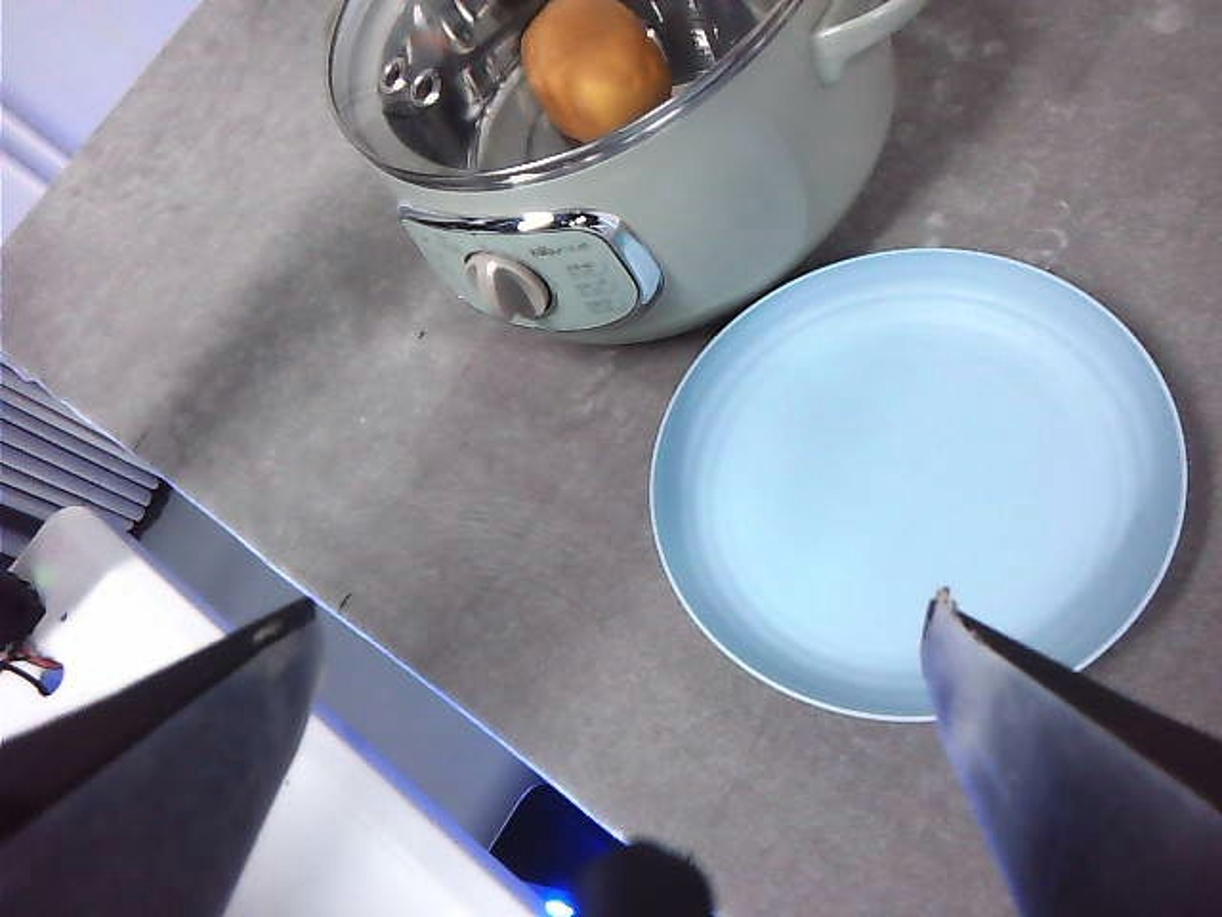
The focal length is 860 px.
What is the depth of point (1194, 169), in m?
0.371
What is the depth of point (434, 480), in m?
0.452
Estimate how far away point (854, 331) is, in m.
0.392
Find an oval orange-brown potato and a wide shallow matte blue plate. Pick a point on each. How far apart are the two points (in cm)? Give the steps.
Oval orange-brown potato: at (596, 71), depth ≈ 38.7 cm
Wide shallow matte blue plate: at (913, 421), depth ≈ 36.6 cm
Difference in the image plane ≈ 20.7 cm
Depth difference = 38.7 - 36.6 = 2.1 cm
Total distance = √(difference in the image plane² + depth difference²) = √(20.7² + 2.1²) = 20.8 cm
